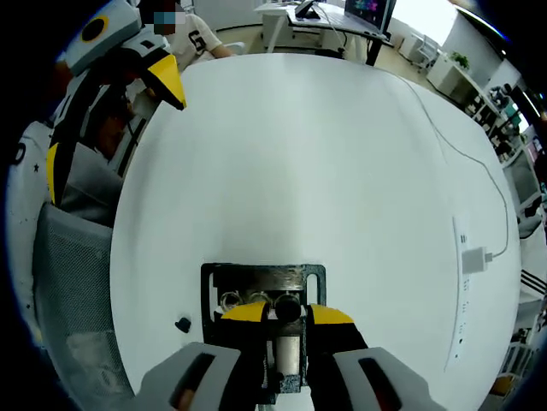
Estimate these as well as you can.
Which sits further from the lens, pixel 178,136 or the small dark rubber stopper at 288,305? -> pixel 178,136
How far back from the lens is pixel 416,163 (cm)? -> 24.0 centimeters
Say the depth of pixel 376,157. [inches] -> 9.4 inches
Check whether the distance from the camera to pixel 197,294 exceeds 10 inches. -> no
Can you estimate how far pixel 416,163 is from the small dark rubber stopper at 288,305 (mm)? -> 301 millimeters
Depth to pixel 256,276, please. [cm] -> 14.6 centimeters
